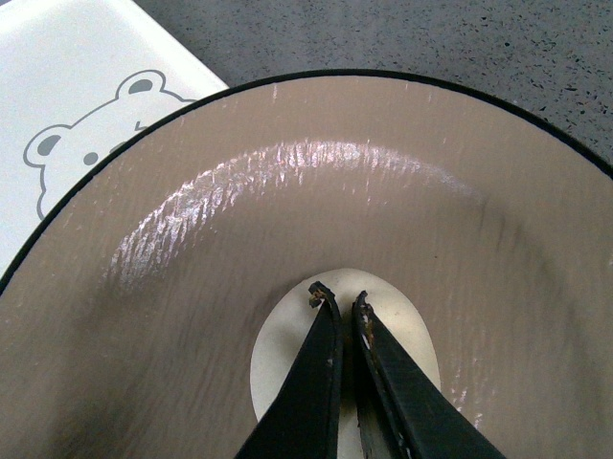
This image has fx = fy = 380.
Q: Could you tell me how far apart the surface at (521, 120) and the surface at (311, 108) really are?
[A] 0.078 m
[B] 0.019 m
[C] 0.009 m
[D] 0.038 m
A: A
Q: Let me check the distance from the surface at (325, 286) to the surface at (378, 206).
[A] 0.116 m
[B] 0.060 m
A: B
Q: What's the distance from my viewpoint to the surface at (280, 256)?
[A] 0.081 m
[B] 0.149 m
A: B
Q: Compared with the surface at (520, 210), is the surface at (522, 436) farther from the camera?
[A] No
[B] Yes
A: A
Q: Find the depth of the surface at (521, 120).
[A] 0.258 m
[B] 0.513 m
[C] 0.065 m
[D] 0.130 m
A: D
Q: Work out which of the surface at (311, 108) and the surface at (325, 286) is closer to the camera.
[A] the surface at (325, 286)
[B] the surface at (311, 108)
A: A
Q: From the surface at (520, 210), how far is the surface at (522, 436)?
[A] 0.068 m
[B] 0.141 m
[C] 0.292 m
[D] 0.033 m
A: A
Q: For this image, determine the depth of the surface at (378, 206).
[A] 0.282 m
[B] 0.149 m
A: B
